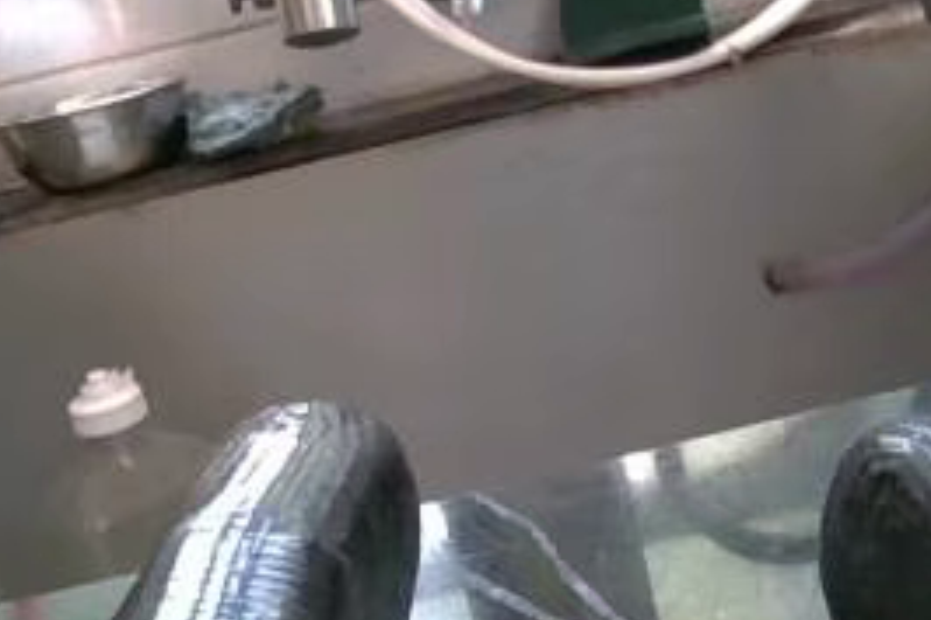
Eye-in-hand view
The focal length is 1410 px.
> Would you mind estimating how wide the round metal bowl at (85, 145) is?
3.5 cm
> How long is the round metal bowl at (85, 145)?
7.1 cm
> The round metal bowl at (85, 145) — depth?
57.1 cm
